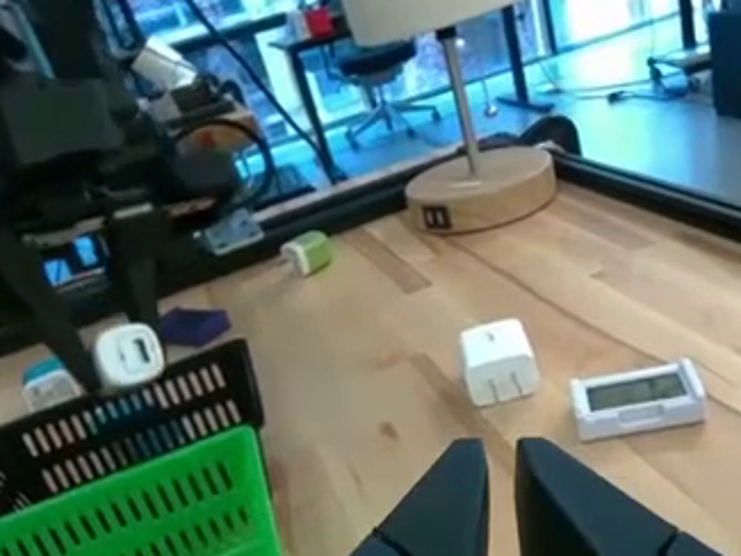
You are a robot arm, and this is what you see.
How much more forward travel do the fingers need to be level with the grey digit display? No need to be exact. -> Around 0.24m forward.
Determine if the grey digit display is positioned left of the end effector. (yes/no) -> no
